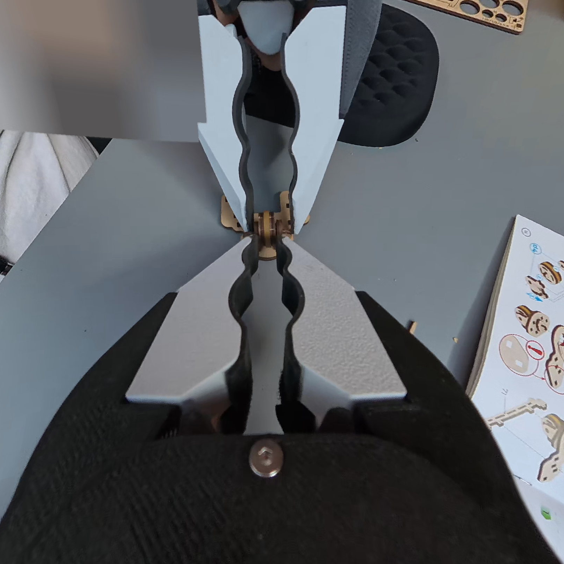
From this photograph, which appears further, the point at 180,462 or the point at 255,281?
the point at 255,281

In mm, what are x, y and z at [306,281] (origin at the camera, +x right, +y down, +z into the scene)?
(8, -1, 100)

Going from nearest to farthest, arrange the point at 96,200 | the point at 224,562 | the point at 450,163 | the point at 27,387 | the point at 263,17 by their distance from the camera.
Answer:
the point at 224,562
the point at 263,17
the point at 27,387
the point at 96,200
the point at 450,163

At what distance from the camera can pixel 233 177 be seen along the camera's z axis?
0.139 metres

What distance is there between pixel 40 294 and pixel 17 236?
7.7cm

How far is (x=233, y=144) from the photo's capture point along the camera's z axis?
0.132 m

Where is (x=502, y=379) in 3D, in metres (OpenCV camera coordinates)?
(0.118, 0.051, 0.161)

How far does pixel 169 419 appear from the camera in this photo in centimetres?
6.2

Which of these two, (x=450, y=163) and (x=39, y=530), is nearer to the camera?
(x=39, y=530)

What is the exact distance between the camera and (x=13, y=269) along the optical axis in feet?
0.530

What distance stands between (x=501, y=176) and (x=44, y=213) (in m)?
0.348

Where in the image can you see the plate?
(229, 215)

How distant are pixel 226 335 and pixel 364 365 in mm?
38

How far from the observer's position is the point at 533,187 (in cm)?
20.5

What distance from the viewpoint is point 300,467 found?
0.170 feet

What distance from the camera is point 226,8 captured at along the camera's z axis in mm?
109

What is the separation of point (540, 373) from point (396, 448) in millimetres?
164

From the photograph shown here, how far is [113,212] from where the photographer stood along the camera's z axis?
0.574 feet
